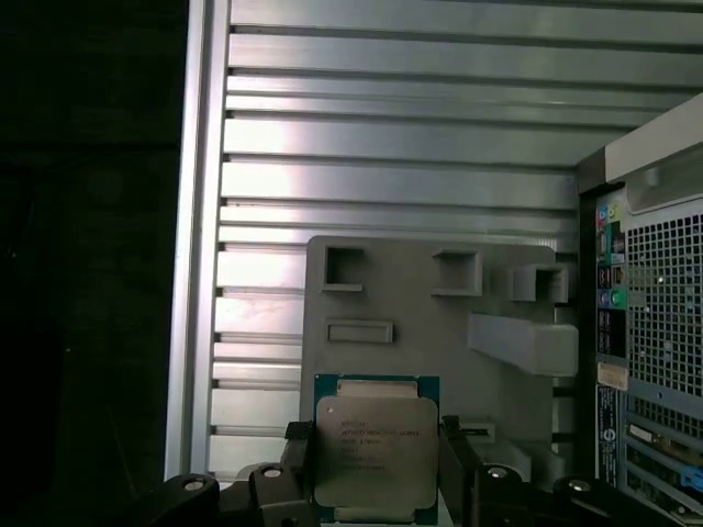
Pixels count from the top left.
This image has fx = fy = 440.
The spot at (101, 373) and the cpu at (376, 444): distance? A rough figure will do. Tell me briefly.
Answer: The distance is about 50 inches.
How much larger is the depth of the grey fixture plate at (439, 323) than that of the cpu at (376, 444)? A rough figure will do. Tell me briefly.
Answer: It's 9 inches deeper.
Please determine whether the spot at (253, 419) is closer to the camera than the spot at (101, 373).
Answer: Yes
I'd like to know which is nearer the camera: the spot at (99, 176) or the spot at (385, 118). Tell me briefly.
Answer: That would be the spot at (385, 118).
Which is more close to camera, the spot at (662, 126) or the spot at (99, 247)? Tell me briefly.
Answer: The spot at (662, 126) is closer to the camera.
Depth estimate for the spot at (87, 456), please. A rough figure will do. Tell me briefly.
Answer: Approximately 47 inches.
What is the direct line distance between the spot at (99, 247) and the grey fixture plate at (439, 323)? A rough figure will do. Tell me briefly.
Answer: roughly 45 inches
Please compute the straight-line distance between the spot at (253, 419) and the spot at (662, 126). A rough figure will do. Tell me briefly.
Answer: Best guess: 15 inches.
